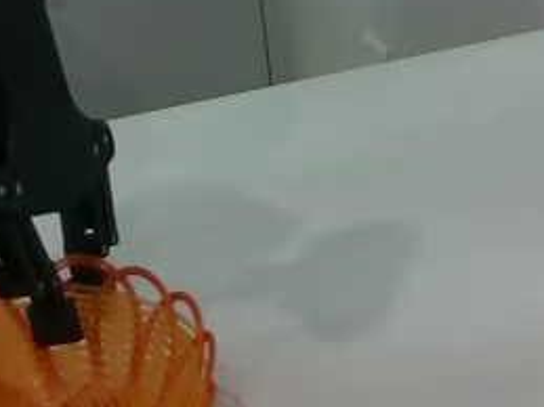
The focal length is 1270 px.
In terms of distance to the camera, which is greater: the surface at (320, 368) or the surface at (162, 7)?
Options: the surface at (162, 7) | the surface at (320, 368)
the surface at (162, 7)
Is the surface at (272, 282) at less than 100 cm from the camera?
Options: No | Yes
Yes
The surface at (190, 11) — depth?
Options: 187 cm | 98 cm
187 cm
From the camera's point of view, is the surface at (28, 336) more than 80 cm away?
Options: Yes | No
No
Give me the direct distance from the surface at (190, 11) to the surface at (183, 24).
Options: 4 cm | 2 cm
2 cm
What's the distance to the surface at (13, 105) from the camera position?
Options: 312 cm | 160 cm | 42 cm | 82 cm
42 cm
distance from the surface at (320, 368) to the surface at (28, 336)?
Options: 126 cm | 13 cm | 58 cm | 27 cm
13 cm
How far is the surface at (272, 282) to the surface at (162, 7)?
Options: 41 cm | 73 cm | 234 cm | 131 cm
131 cm
